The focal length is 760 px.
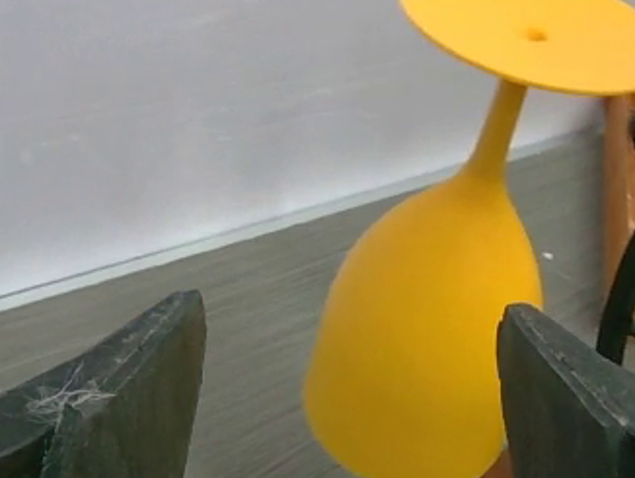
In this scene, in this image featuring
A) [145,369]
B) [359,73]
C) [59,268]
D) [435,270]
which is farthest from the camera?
[359,73]

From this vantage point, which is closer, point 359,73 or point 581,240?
point 359,73

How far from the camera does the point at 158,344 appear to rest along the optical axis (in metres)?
0.119

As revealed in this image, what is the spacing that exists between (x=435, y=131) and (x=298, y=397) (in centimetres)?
28.4

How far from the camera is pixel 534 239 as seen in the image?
56.8 centimetres

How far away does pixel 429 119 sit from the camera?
60.4cm

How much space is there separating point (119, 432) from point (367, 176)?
19.90 inches

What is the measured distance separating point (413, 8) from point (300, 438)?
0.869ft

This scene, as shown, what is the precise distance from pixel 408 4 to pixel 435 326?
0.320ft

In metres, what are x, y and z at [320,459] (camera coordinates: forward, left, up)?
(0.391, -0.002, -0.112)

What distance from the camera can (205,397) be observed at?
41.1 centimetres

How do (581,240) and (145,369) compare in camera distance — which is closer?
(145,369)

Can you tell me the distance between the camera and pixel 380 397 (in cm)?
25.1

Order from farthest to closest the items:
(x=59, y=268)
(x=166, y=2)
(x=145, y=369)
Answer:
1. (x=59, y=268)
2. (x=166, y=2)
3. (x=145, y=369)

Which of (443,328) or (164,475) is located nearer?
(164,475)

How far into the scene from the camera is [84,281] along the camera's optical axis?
468mm

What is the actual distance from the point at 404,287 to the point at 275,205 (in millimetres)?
326

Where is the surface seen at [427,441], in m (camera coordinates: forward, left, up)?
(0.256, -0.037, -0.068)

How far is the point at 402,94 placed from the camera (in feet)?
1.865

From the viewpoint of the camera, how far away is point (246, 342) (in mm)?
447

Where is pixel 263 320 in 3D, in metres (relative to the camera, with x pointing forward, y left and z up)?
(0.462, 0.031, -0.049)

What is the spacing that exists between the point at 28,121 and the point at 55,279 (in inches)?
4.20

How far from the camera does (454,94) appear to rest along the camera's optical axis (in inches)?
23.77
